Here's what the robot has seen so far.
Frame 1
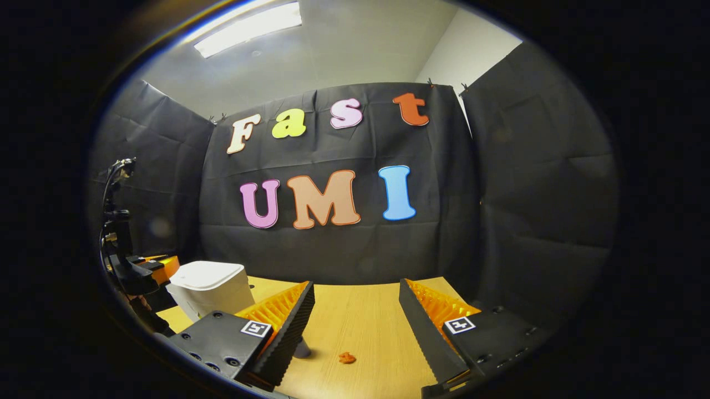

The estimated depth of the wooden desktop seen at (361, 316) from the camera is 51 cm.
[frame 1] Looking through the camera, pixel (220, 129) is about 104 cm away.
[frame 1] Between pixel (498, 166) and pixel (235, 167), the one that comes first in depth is pixel (498, 166).
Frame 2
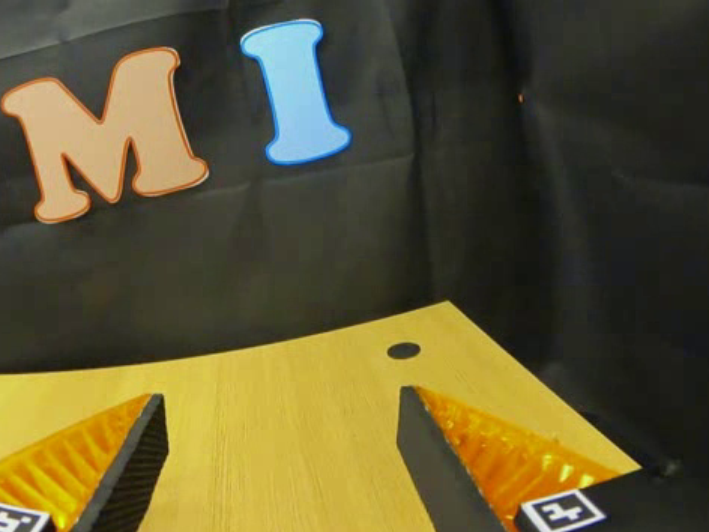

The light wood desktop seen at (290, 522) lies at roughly 41 cm from the camera.
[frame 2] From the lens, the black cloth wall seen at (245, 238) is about 85 cm away.
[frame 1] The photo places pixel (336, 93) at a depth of 92 cm.
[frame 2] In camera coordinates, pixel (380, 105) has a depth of 86 cm.
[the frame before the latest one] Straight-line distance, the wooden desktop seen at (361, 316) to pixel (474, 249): 68 cm.
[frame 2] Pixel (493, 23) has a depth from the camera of 87 cm.
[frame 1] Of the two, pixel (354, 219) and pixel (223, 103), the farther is pixel (223, 103).
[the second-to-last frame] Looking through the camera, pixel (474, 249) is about 77 cm away.
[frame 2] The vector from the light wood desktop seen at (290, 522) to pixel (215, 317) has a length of 53 cm.
